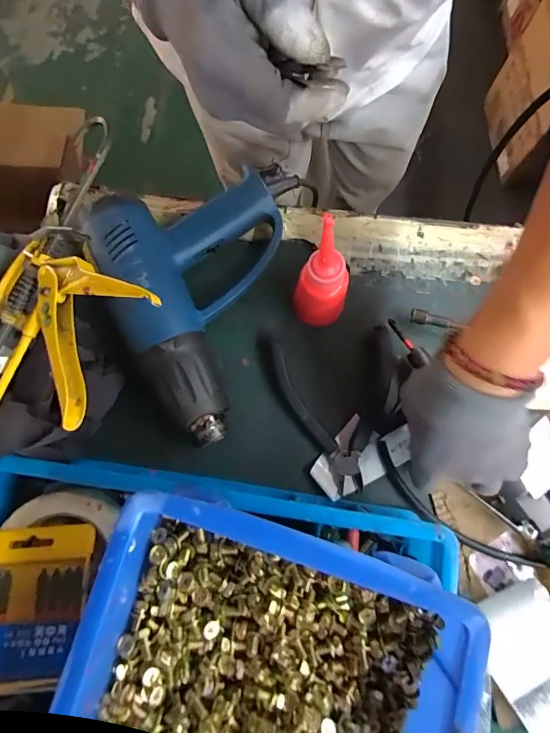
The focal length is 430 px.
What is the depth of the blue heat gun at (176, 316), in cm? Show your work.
Opposite edges: (215, 197), (215, 443)
Real size ≈ 23.3 cm
Apparent size = 443 − 197 = 246 px
Distance from the camera = focal length × real size / apparent size = 430 × 23.3 / 246 = 40.7 cm
